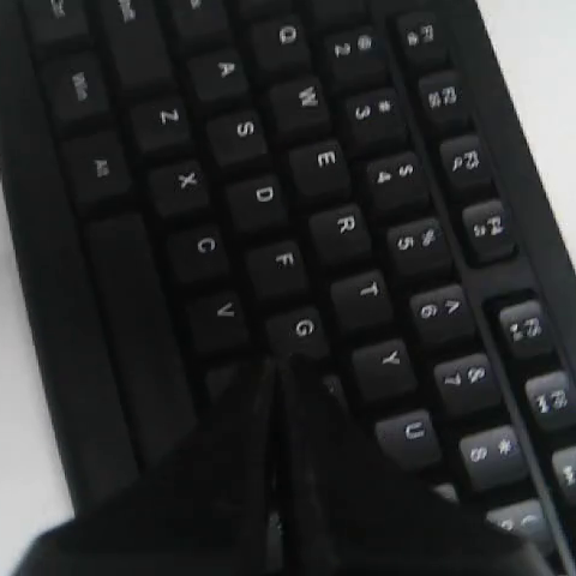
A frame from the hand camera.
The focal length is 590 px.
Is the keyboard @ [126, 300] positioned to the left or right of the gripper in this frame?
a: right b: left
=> b
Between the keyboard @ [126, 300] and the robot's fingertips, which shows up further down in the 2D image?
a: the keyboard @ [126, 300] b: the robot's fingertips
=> b
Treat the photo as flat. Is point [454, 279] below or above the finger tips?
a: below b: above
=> b
